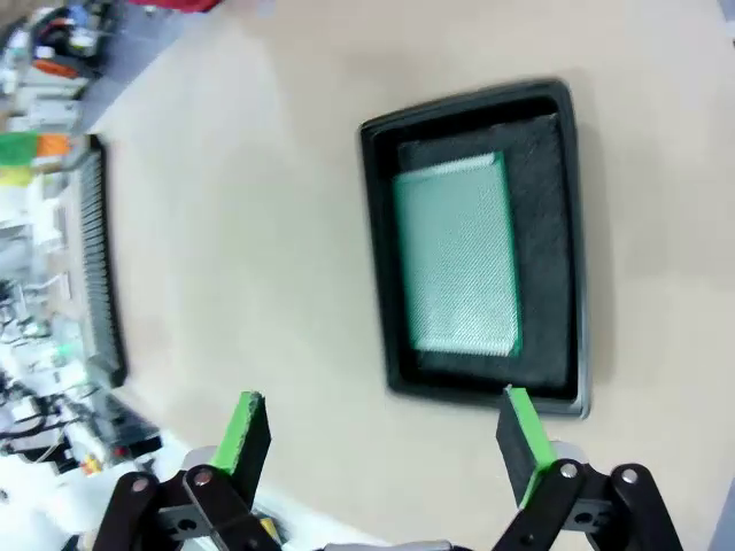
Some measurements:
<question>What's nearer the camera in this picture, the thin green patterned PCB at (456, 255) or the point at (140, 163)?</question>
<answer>thin green patterned PCB at (456, 255)</answer>
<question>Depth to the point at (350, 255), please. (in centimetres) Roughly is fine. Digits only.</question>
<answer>33</answer>
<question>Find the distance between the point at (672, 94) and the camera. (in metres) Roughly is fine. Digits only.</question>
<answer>0.17</answer>
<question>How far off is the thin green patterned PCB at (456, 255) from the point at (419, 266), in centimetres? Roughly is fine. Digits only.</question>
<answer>3</answer>
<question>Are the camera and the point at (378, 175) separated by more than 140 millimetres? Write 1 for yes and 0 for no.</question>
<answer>1</answer>
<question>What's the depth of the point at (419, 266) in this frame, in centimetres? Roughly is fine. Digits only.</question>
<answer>28</answer>
